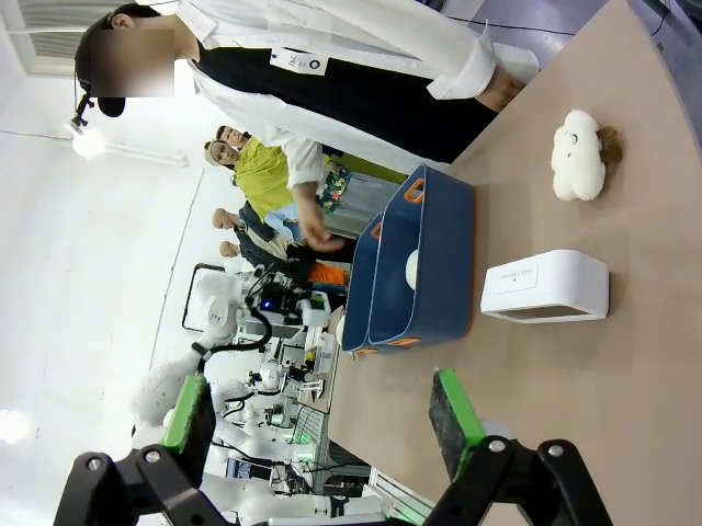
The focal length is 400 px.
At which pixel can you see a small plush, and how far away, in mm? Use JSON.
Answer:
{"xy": [580, 153], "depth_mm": 327}

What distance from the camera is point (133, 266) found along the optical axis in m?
4.660

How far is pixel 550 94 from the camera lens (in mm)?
448

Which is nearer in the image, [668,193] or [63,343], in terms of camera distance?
[668,193]

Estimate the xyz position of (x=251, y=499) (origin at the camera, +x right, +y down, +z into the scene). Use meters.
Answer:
(-0.240, 0.547, 0.825)

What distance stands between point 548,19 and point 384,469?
233.9cm

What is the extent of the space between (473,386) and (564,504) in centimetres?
45.5

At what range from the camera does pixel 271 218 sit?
2.444 metres

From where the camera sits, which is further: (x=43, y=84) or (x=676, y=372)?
(x=43, y=84)

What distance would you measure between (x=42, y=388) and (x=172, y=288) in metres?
2.249

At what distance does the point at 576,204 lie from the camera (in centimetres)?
37.7

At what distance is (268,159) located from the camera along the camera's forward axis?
214.2 cm

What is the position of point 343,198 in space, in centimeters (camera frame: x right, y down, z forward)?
(-4.8, -41.3, 228.1)

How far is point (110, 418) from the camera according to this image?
402.8cm

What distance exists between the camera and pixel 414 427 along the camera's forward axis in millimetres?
643

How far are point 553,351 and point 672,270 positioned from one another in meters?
0.159

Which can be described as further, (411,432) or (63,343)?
(63,343)

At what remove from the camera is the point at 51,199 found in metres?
4.307
